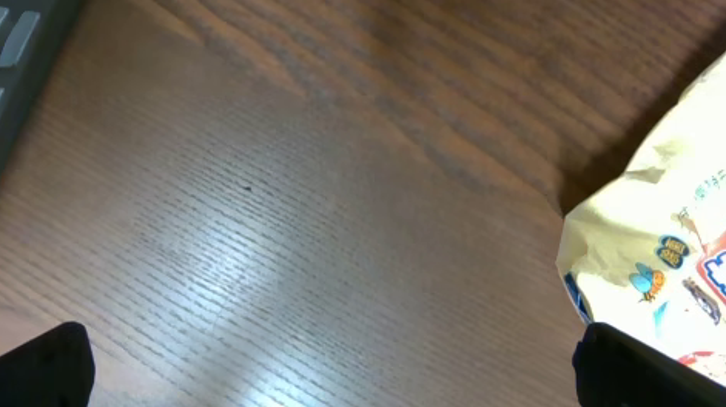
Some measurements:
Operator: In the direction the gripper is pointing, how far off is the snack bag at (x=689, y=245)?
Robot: Around 117 mm forward.
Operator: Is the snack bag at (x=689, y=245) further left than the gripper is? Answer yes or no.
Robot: No
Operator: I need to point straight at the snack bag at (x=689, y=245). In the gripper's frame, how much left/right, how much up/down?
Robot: Go 164 mm right and 54 mm down.
